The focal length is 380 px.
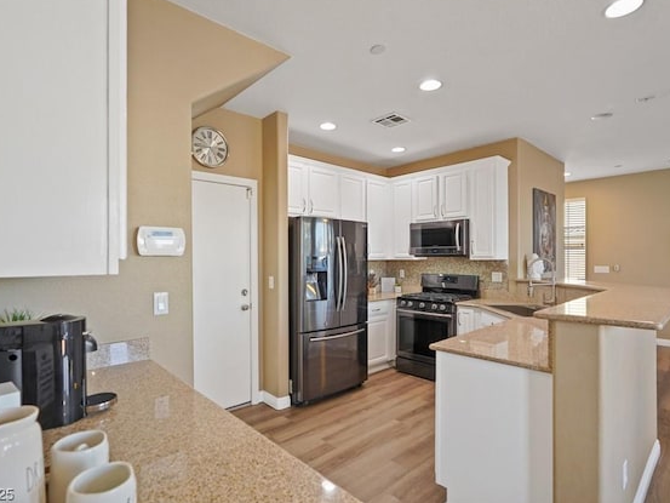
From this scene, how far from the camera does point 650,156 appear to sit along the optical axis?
5.00 m

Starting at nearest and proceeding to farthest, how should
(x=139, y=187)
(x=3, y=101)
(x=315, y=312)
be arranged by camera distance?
(x=3, y=101), (x=139, y=187), (x=315, y=312)

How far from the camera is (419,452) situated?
8.61ft

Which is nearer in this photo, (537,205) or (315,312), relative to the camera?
(315,312)

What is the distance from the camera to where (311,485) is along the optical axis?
0.85m

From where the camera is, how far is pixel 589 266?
21.2 feet

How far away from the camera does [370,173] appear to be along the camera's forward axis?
4.98 metres

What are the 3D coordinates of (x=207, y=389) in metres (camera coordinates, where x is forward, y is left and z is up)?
(3.25, 1.10, -1.19)

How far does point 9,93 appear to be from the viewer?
0.88 metres

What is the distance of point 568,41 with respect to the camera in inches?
89.4

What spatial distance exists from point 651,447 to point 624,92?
8.50 ft

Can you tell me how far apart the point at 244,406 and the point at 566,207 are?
20.7ft

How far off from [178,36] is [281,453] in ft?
6.80

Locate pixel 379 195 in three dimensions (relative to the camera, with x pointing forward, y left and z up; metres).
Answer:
(4.93, -0.59, 0.73)

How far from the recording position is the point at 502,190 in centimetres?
405

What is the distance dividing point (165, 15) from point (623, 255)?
7.03 metres

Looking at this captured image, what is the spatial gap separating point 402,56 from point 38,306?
242 centimetres

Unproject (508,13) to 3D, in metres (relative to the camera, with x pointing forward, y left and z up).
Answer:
(2.02, -0.93, 1.27)

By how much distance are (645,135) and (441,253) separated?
2.48 m

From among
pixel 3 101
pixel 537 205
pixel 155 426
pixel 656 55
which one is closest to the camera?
pixel 3 101

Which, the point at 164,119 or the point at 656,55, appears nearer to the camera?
the point at 164,119

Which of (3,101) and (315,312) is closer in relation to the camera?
(3,101)

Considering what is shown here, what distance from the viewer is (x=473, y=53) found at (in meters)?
2.41
